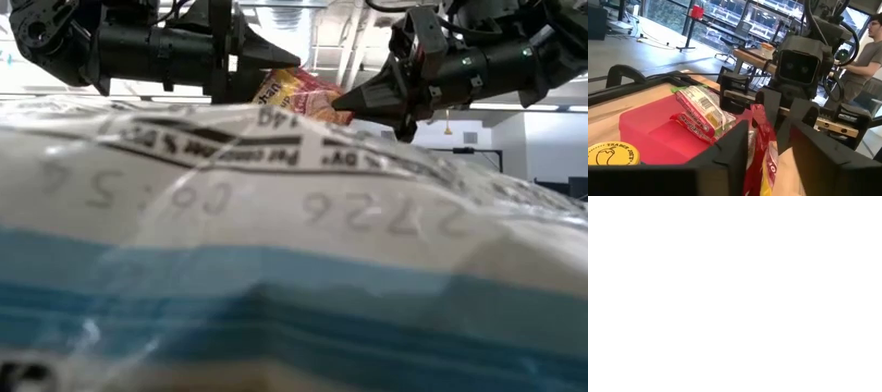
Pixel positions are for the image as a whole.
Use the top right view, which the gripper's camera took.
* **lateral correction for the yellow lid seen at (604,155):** left
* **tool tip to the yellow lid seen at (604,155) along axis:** 0.041 m
